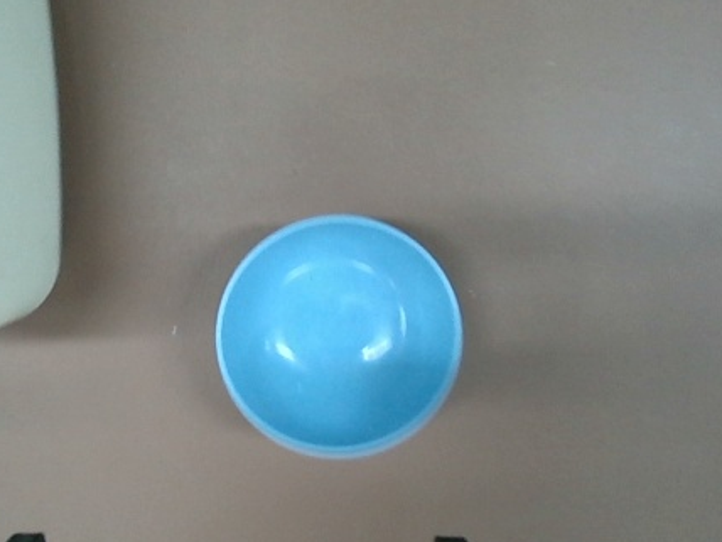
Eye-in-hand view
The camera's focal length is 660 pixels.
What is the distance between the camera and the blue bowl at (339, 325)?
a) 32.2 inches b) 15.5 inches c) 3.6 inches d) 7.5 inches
b
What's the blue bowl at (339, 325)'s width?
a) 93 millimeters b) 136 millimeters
b
